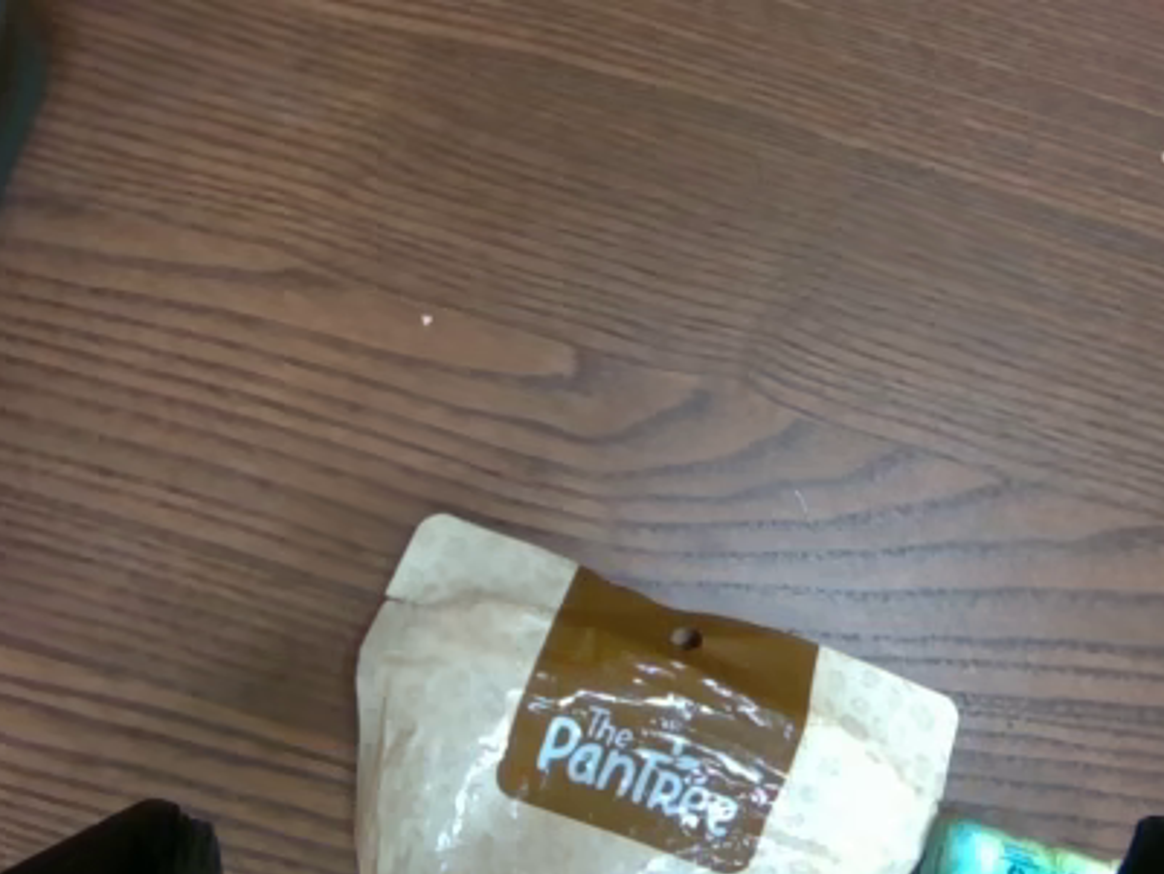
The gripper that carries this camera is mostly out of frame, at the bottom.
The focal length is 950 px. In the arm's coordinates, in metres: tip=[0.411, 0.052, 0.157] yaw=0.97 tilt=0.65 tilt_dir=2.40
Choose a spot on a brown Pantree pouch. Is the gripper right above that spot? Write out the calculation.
Brown Pantree pouch: pixel (651, 773)
Where the gripper would land: (596, 766)
Gap right in the picture ~ 0.013 m
Gap up in the picture ~ -0.002 m
Picture right, in the arm's axes = (cos(yaw), sin(yaw)) = (cos(0.97), sin(0.97)) = (0.565, 0.825)
Picture up, in the arm's axes = (-sin(yaw), cos(yaw)) = (-0.825, 0.565)
Move = gap right * picture right + gap up * picture up = 0.013 * (0.565, 0.825) + (-0.002) * (-0.825, 0.565) = (0.009, 0.010) m
New position = tip + move = (0.411, 0.052) + (0.009, 0.010) = (0.420, 0.062) m
Length of the move = sqrt(0.009**2 + 0.010**2) = 0.013 m
Lined up (within 0.02 m)? 0.013 < 0.02, so yes
